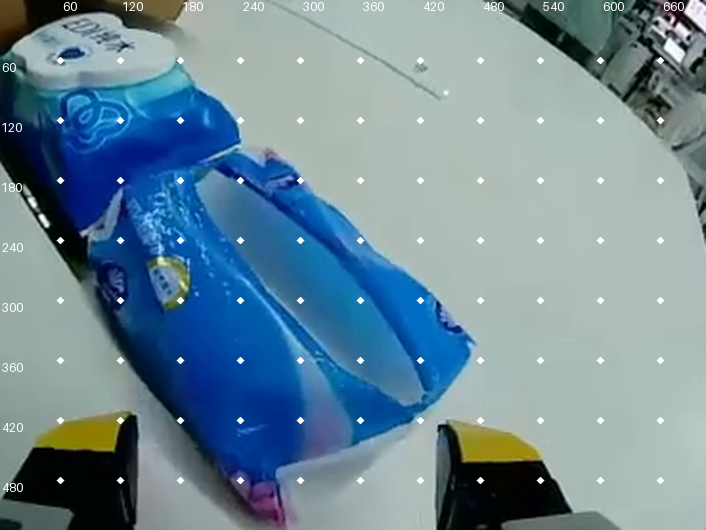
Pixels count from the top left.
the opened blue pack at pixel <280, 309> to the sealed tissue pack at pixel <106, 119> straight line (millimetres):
107
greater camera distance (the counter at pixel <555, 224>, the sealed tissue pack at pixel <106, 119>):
counter
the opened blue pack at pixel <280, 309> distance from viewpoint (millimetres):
119
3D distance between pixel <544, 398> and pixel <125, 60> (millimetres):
276
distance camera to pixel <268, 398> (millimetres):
113
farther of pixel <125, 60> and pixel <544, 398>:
pixel <544, 398>
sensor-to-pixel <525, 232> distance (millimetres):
281
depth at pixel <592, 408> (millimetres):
212
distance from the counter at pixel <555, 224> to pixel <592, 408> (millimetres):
151
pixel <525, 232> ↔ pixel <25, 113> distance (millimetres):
322
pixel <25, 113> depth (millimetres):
138
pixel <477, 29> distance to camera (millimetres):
559
